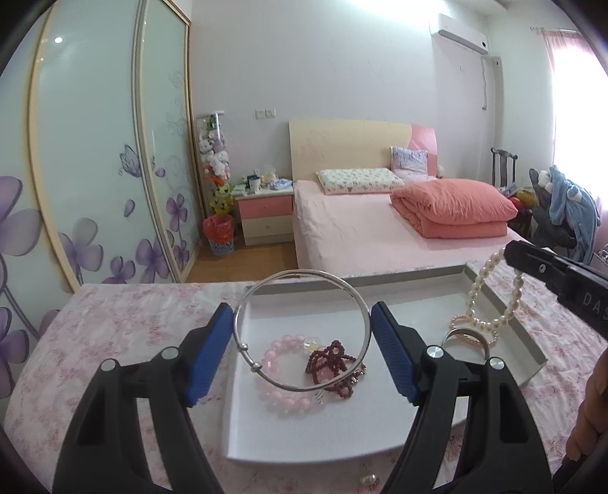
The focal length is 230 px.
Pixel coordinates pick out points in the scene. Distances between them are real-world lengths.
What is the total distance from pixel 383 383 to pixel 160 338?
0.265 m

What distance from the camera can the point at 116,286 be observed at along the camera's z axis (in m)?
0.333

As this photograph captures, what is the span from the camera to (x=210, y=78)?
5.131 ft

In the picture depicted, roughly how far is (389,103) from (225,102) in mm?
1516

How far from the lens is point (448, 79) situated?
1661 millimetres

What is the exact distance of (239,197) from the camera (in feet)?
5.836

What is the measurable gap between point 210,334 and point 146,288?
0.336 meters

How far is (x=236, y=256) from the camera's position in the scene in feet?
6.113

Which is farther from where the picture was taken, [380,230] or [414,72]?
[414,72]

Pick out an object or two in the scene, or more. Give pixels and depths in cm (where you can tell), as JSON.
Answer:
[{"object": "pink bead bracelet", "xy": [281, 399]}, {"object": "nightstand", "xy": [264, 217], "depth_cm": 187.4}, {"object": "thin silver bangle", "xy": [353, 300]}, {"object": "dark red bead bracelet", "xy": [329, 359]}, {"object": "pink pearl bracelet", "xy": [475, 338]}, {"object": "bed", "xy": [380, 228], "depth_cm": 119.0}]

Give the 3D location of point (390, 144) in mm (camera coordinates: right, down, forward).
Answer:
(822, -972, 1939)

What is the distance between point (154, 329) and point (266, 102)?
6.700ft

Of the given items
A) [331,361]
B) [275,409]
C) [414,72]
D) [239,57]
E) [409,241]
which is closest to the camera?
[275,409]

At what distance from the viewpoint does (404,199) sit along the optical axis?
135.4cm

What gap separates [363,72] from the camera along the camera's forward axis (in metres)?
1.656

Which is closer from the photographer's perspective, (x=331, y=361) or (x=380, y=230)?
(x=331, y=361)

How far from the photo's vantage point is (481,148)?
2.053 meters

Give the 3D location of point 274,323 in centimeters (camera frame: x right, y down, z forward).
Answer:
(-3.4, 9.1, 26.9)
